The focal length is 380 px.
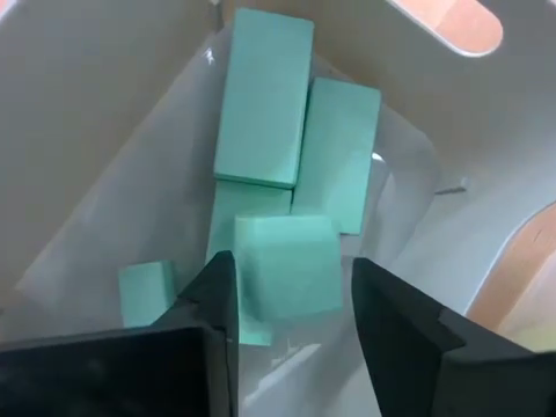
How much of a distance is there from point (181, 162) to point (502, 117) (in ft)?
0.40

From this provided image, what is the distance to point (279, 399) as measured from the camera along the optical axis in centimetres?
15.6

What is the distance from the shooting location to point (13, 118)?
0.10m

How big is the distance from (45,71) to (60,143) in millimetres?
29

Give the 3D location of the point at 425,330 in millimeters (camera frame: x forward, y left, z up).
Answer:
(63, -25, -21)

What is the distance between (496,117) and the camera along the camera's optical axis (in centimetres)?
13.0

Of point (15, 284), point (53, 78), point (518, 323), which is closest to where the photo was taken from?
point (53, 78)

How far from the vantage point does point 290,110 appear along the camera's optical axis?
135mm

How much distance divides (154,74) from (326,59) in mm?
71

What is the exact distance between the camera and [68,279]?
150 millimetres

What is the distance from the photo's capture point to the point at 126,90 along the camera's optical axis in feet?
0.44

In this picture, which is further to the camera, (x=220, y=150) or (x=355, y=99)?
(x=355, y=99)

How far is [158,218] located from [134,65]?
0.194 ft

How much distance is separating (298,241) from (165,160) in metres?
0.08

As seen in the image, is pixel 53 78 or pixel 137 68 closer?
pixel 53 78

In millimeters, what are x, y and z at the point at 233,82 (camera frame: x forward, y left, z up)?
(133, 16, 44)

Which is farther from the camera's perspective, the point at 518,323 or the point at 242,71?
the point at 518,323

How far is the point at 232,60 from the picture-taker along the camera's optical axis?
0.13 metres

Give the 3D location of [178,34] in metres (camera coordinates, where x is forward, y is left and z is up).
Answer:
(0.142, 0.037, 0.065)

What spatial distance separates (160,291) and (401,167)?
0.375ft

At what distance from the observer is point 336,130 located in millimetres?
152

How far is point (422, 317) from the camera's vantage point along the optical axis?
2.67 inches

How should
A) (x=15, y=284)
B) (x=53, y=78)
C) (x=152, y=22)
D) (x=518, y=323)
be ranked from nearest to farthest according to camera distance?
1. (x=53, y=78)
2. (x=152, y=22)
3. (x=15, y=284)
4. (x=518, y=323)
